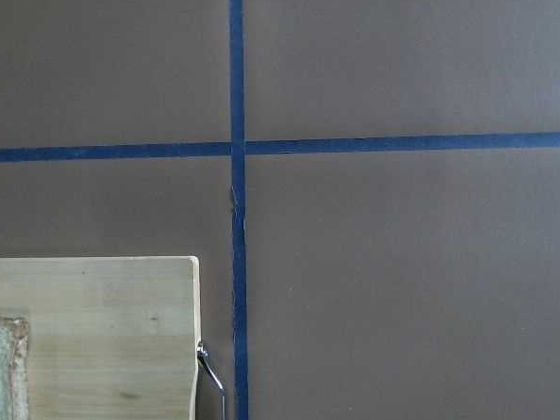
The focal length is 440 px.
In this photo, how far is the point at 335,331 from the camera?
0.321 m

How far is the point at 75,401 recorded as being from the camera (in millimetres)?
316

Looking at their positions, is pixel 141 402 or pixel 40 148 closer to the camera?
pixel 141 402

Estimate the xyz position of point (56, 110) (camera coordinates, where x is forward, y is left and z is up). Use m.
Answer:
(0.334, 0.171, 0.076)

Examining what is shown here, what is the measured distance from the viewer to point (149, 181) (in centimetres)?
33.0

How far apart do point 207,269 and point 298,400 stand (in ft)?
0.384

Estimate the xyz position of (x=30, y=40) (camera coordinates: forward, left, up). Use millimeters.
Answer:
(336, 192, 130)

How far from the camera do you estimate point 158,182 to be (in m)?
0.329

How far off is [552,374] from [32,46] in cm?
45.7

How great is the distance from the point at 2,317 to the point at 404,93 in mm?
337

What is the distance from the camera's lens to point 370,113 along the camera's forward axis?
1.057 feet

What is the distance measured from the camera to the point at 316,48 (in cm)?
32.5

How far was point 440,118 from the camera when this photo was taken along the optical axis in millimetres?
320

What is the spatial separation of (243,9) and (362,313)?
243 mm

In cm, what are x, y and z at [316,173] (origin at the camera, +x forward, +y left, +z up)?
(32.4, -2.7, 2.7)

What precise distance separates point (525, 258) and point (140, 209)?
28.4cm

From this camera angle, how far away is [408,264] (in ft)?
1.049

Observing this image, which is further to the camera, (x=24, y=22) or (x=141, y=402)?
(x=24, y=22)

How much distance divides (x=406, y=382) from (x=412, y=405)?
0.017 m

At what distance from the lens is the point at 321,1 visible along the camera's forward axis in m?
0.325
